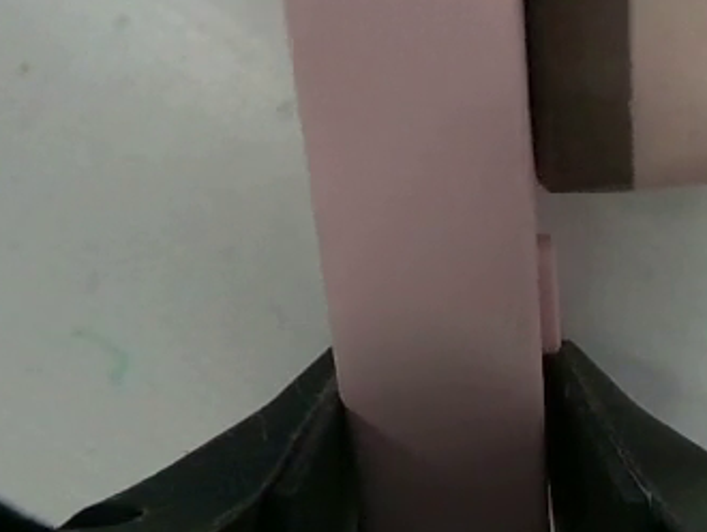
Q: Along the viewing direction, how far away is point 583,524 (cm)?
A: ~9.8 cm.
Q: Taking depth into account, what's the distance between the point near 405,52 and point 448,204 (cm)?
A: ~1.9 cm.
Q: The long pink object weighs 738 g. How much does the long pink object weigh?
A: 738 g
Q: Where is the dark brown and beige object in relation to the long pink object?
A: The dark brown and beige object is to the right of the long pink object, near the top of the photo.
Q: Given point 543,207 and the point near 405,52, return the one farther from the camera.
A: Point 543,207.
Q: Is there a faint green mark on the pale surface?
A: Yes, there is
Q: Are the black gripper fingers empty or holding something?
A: Holding something
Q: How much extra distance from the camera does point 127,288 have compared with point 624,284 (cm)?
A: ~2.4 cm.
